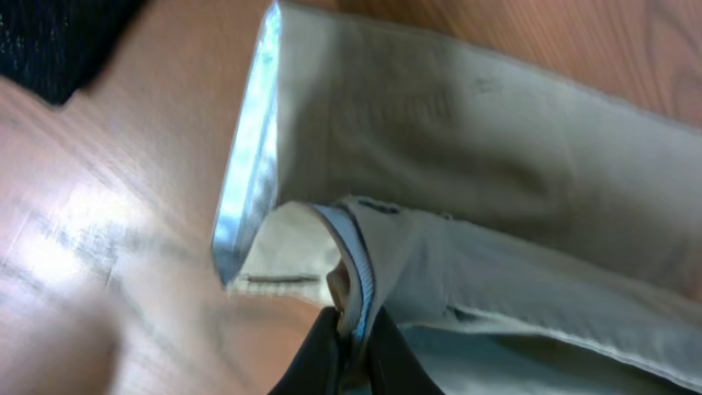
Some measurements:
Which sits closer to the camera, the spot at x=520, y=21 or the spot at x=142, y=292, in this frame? spot at x=142, y=292
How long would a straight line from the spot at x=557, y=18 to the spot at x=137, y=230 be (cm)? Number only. 37.0
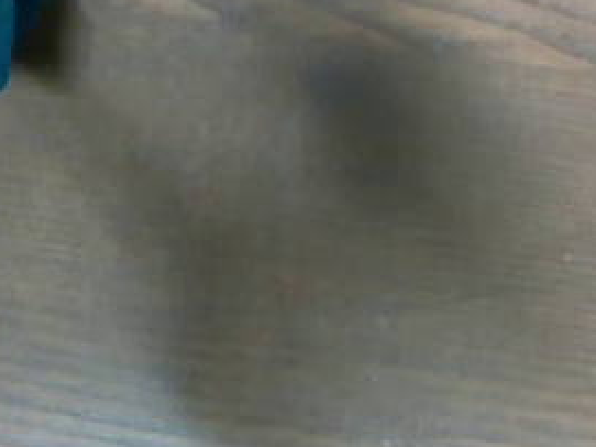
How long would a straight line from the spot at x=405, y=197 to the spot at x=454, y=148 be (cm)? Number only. 2.9
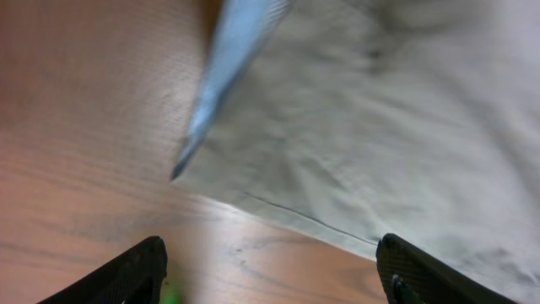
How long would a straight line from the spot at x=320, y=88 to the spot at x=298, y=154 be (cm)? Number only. 4.3
